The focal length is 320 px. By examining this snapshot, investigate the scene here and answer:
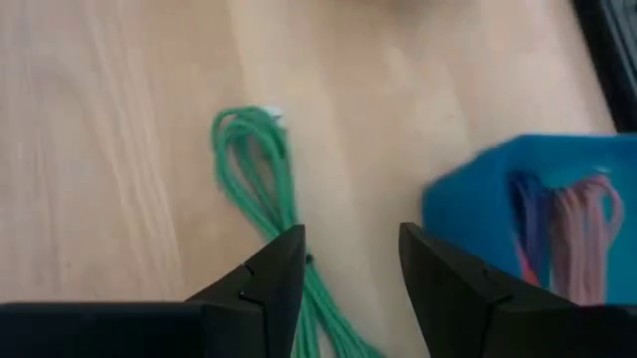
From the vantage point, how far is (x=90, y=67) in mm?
152

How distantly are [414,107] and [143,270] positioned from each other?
0.175 meters

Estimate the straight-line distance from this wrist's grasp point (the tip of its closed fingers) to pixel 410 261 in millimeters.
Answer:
23

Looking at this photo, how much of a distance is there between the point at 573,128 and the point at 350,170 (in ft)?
0.630

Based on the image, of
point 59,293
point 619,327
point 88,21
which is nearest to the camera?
point 619,327

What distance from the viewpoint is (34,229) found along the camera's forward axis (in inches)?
5.27

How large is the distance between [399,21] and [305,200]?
0.457 ft

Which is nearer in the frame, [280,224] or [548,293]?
[548,293]

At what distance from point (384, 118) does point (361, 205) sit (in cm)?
5.6

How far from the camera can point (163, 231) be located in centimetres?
14.8

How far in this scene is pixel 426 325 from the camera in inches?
3.32

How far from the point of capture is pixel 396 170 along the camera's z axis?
19.1 centimetres

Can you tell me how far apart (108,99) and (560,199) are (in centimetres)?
23.0

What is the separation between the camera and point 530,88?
0.783 ft

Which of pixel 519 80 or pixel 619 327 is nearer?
pixel 619 327

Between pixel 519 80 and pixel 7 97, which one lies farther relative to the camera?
pixel 519 80

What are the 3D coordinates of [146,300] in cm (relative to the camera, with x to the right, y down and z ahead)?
(-7.8, 5.4, 14.1)

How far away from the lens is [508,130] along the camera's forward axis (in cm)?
22.4

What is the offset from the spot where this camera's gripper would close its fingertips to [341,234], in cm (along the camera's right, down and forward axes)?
(0.0, 1.1, 6.4)

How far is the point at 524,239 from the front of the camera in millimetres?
165

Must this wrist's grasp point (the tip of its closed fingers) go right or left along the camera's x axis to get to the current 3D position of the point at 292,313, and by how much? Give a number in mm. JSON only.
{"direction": "left", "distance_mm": 18}

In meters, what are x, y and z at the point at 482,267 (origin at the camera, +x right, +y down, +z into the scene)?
(0.036, 0.020, 0.072)

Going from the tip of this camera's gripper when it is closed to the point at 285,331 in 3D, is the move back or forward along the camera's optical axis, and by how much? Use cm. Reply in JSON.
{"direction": "back", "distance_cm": 3.5}

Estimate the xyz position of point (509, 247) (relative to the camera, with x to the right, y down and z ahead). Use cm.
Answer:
(7.2, 2.6, 12.3)

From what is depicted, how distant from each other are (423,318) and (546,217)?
12.3 centimetres

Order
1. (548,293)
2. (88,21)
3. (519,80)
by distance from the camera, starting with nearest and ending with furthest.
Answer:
(548,293)
(88,21)
(519,80)

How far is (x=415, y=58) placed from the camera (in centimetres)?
21.2
